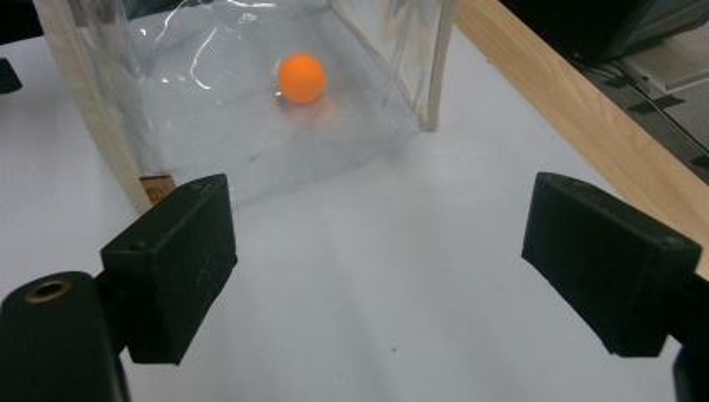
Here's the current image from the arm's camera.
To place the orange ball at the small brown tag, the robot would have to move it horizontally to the left in the image.
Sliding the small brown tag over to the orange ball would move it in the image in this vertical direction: up.
